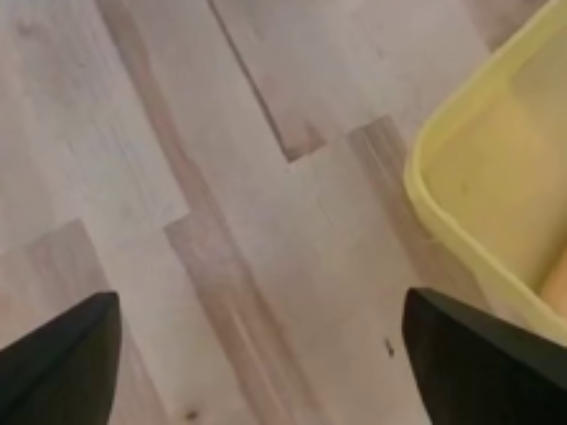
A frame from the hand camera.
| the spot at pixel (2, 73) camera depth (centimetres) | 23.6 |
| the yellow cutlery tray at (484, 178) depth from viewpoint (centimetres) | 22.0 |
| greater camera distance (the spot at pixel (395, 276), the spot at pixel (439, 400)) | spot at pixel (395, 276) |
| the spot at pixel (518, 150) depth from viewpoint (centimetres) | 22.0 |
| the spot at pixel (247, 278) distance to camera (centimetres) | 22.2 |
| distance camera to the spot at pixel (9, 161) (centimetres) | 23.2 |
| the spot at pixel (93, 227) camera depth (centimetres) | 22.8 |
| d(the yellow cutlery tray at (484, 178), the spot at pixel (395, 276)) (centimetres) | 5.0 |
